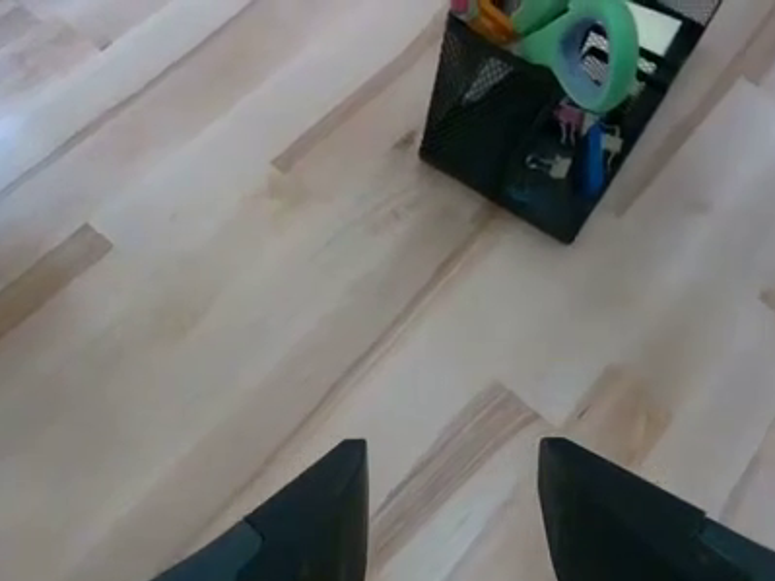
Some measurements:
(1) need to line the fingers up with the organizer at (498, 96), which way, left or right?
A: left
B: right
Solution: B
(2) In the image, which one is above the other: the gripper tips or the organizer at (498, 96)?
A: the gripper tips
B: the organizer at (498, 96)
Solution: B
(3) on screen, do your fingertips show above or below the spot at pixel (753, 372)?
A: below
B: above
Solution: A
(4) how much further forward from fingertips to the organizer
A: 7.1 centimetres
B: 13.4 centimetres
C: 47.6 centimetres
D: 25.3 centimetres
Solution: D
